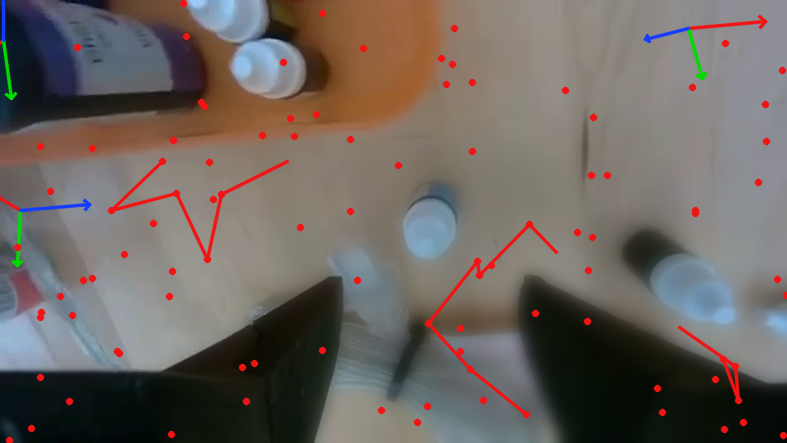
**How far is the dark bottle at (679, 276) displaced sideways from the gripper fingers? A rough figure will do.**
Estimate: 3 inches to the right.

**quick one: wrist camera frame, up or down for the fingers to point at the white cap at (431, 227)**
Up, in the image.

